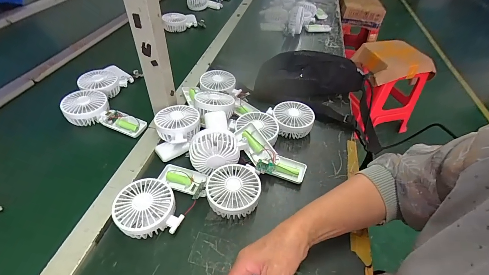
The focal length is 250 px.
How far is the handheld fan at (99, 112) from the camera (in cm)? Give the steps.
Edge pixels: (59, 104), (146, 122)
Physical size ~ 19.5 cm
Size in pixels = sqrt((146 - 59)**2 + (122 - 104)**2) = 89 px
Distance from the camera = focal length * physical size / size in pixels = 250 * 19.5 / 89 = 54.8 cm
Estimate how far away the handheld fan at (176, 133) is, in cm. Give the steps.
Edge pixels: (176, 104), (176, 157)
Physical size ~ 10.5 cm
Size in pixels = 157 - 104 = 53 px
Distance from the camera = focal length * physical size / size in pixels = 250 * 10.5 / 53 = 49.5 cm
